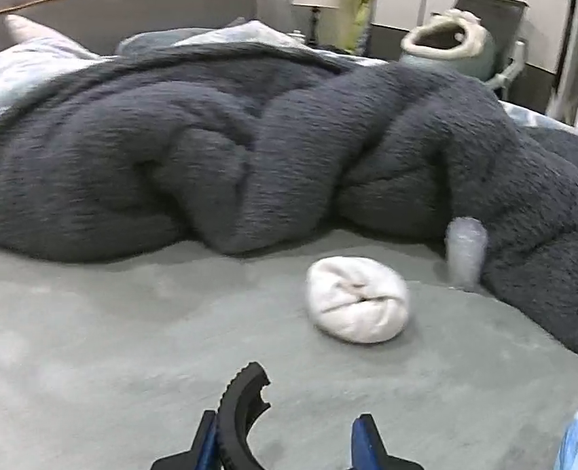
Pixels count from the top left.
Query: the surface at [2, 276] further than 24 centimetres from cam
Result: Yes
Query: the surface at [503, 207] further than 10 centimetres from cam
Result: Yes
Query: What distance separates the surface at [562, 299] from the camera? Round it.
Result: About 28 centimetres
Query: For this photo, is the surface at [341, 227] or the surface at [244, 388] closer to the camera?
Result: The surface at [244, 388]
